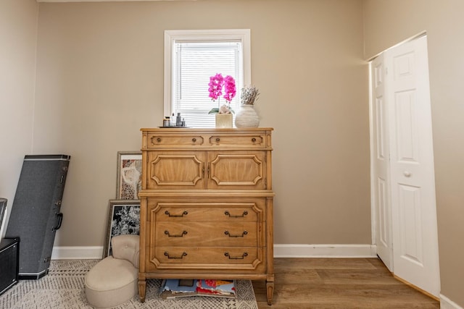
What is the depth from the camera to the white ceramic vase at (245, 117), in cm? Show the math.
Opposite edges: (235, 119), (259, 119)
Actual size across the line of sight: about 23.0 cm
Apparent size = 259 - 235 = 24 px
Focal length: about 220 px
Depth = focal length * actual size / apparent size = 220 * 23.0 / 24 = 210.8 cm
